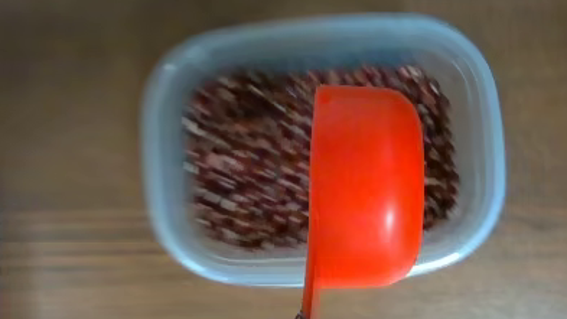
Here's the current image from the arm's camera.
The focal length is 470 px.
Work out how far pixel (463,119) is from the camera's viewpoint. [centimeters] ~22.3cm
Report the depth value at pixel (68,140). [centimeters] ~30.4cm
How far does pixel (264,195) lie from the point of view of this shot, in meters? ~0.234m
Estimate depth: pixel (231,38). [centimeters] ~21.9cm
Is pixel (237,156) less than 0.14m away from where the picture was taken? no
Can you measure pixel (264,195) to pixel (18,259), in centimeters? ~17.6cm
